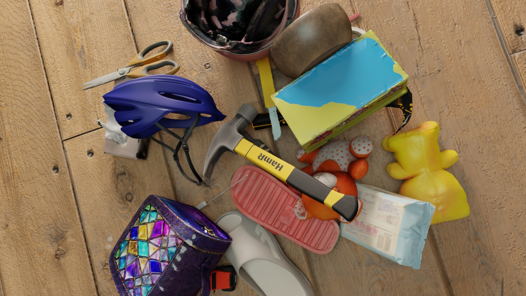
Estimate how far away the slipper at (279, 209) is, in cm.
76.7
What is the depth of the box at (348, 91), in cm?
69.5
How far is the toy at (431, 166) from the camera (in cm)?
70.5
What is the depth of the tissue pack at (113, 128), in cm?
84.9
